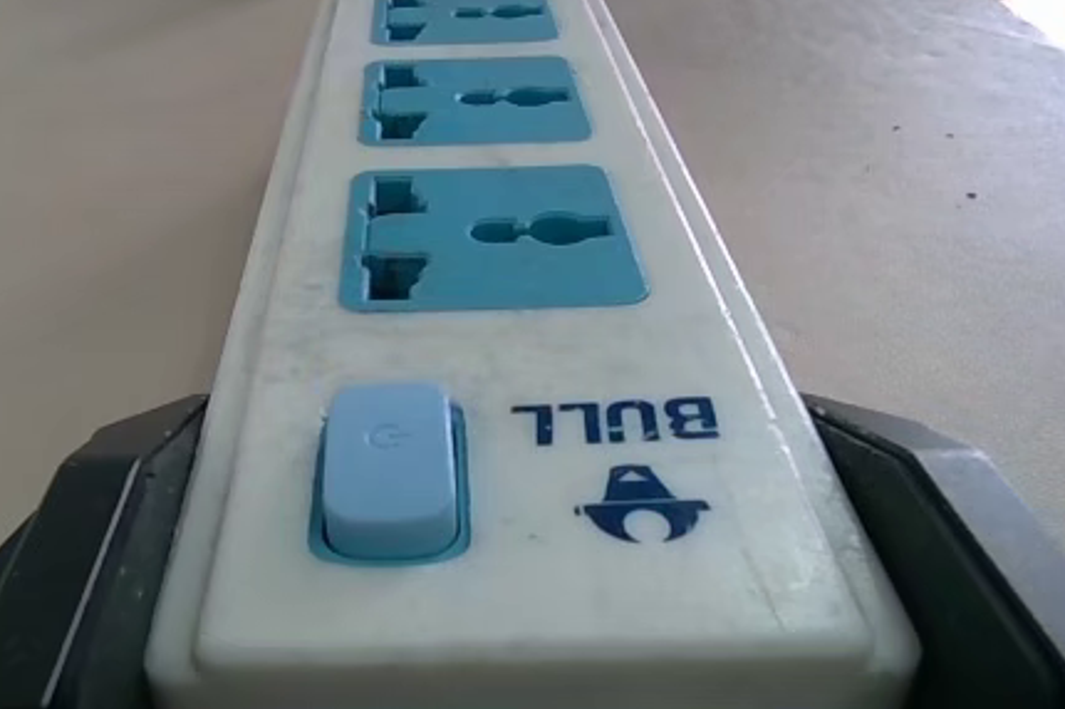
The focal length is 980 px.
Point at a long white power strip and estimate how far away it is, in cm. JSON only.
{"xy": [499, 308], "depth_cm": 10.2}
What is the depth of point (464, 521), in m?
0.078
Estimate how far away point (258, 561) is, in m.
0.075
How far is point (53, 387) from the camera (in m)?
0.156
